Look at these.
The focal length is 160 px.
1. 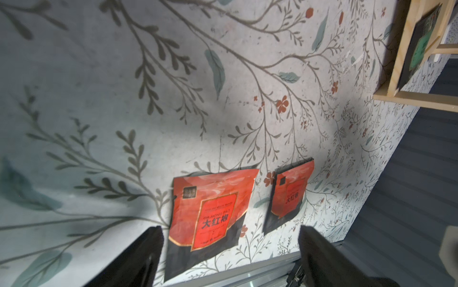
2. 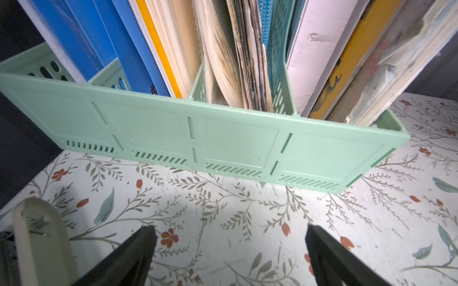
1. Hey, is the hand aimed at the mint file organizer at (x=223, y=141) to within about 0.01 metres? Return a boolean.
false
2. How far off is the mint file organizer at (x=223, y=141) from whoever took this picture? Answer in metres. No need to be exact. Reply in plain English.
Estimated at 0.15 metres.
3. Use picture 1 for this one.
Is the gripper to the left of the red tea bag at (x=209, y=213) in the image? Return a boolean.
false
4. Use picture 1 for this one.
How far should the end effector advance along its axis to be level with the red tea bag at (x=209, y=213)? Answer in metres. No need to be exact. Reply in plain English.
It's 0.03 metres.
